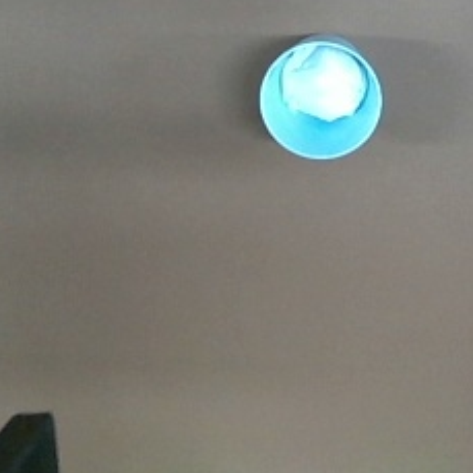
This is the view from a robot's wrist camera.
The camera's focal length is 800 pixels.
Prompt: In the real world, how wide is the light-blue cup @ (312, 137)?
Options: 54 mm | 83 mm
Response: 83 mm

